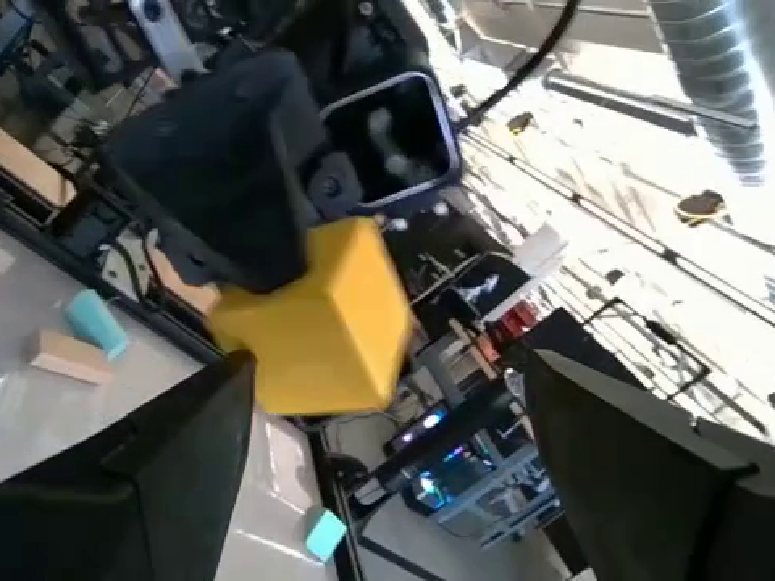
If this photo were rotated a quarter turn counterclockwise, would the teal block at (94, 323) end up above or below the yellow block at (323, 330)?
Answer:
Below.
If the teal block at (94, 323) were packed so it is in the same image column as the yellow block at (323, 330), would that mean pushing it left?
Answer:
No.
